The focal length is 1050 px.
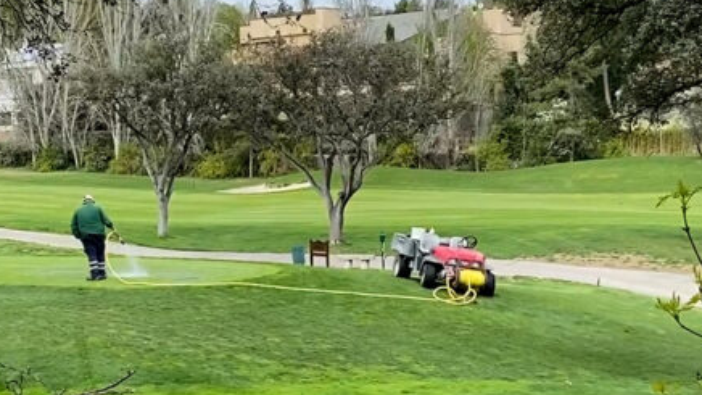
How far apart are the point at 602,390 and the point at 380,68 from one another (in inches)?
615

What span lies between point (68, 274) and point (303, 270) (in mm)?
4394

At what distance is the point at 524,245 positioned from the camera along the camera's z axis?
27200mm

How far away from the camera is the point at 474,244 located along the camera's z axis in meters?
21.5

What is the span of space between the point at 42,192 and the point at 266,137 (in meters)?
16.8

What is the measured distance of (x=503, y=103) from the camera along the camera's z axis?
5651 cm

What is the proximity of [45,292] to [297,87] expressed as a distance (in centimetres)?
1241

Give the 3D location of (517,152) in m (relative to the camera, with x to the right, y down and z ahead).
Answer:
(8.36, -2.28, 54.72)

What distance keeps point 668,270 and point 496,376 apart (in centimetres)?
1353

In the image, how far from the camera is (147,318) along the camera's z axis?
46.8 ft

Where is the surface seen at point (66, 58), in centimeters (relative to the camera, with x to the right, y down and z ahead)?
(-214, -104, 773)

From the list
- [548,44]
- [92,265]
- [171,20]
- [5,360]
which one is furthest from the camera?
[171,20]

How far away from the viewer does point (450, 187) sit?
157 feet

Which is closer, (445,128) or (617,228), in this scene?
(617,228)

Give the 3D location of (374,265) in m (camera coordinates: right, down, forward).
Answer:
(0.51, 1.58, 24.63)

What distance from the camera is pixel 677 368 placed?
48.4 feet

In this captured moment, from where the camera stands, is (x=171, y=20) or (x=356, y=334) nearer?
(x=356, y=334)

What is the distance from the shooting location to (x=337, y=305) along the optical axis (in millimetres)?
16454

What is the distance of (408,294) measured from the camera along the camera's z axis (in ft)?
59.4

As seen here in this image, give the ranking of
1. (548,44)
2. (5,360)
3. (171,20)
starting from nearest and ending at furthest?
(5,360) < (548,44) < (171,20)

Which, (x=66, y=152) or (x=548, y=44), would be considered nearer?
(x=548, y=44)

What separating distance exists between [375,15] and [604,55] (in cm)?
5293

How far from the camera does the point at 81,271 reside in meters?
19.9
